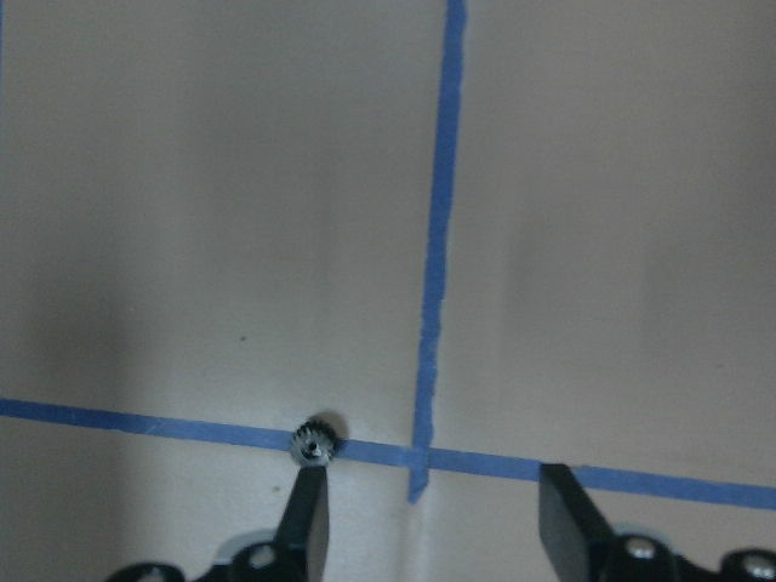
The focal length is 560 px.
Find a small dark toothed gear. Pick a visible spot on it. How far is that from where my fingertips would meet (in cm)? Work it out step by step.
Where the fingertips would meet: pixel (431, 494), depth ≈ 16.0 cm
Small dark toothed gear: pixel (313, 441), depth ≈ 27.2 cm
Ahead = object depth − fingertip depth = 27.2 − 16.0 = 11.2 cm
Right of the fingertips ≈ -4.9 cm
Down from the fingertips ≈ 1.5 cm
Total distance = √(ahead² + right² + down²) = √(11.2² + (-4.9)² + 1.5²) = 12.3 cm
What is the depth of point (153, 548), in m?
0.29
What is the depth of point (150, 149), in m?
0.28
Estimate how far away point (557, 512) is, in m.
0.14
